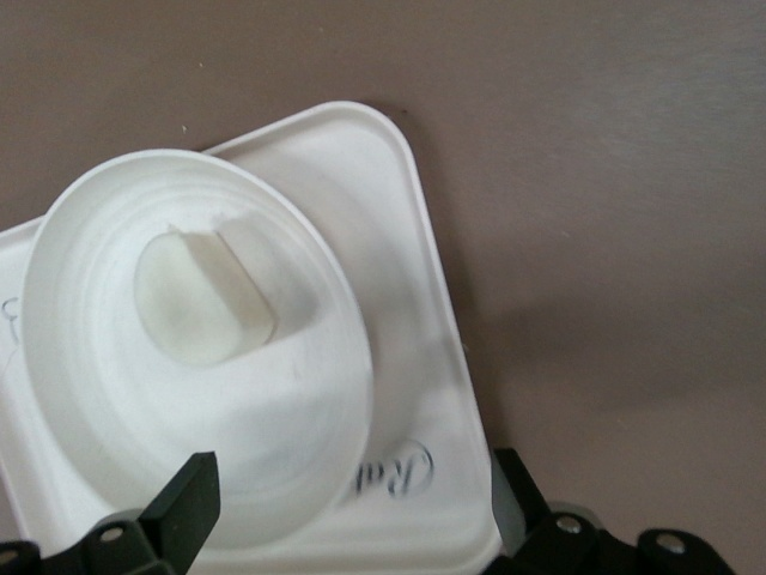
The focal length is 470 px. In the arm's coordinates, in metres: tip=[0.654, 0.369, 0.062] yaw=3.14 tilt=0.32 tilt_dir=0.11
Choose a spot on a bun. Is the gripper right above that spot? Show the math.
Bun: at (198, 301)
Going straight down, the gripper lands at: (401, 396)
Gap right in the image: about -0.096 m
Gap up in the image: about 0.046 m
Image right, in the arm's axes = (cos(yaw), sin(yaw)) = (cos(3.14), sin(3.14)) = (-1.000, 0.002)
Image up, in the arm's axes = (-sin(yaw), cos(yaw)) = (-0.002, -1.000)
Move = gap right * image right + gap up * image up = -0.096 * (-1.000, 0.002) + 0.046 * (-0.002, -1.000) = (0.096, -0.046) m
New position = tip + move = (0.654, 0.369) + (0.096, -0.046) = (0.750, 0.323) m
Distance to move = sqrt(0.096^2 + (-0.046)^2) = 0.106 m
Lined up (within 0.02 m)? 0.106 >= 0.02, so no
